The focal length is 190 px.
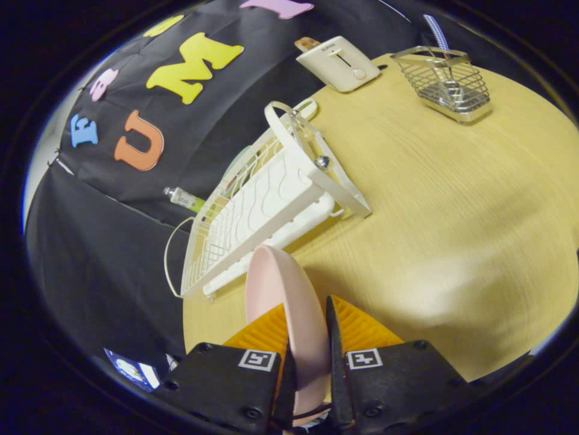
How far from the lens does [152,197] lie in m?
0.838

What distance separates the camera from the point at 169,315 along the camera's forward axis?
0.679 metres

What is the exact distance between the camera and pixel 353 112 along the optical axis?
31.2 cm

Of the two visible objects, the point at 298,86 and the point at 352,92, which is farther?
the point at 298,86

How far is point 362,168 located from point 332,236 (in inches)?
4.16

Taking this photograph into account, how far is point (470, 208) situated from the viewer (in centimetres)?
10.9

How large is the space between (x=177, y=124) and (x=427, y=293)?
95.2 centimetres

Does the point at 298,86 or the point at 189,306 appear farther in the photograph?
the point at 298,86

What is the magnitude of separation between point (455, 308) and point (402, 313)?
0.045m

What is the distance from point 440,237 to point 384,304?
0.080 metres

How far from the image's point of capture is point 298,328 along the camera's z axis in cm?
8.3

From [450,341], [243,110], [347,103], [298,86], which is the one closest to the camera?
[450,341]

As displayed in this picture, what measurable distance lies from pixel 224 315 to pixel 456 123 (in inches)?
20.13

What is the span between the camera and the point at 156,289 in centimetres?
70.5

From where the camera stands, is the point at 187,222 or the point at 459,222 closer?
the point at 459,222

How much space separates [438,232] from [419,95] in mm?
219

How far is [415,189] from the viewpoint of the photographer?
0.524 ft

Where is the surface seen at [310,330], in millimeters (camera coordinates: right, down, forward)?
(9, 67, 85)

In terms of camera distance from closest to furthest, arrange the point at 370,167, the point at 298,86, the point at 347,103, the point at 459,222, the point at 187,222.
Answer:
the point at 459,222 → the point at 370,167 → the point at 347,103 → the point at 298,86 → the point at 187,222

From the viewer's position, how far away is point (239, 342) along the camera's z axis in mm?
79

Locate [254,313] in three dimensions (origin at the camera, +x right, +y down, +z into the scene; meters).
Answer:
(-0.047, 0.135, 0.212)

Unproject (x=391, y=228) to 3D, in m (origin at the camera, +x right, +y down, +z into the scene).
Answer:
(0.094, 0.012, 0.163)

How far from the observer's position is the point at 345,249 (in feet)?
0.626
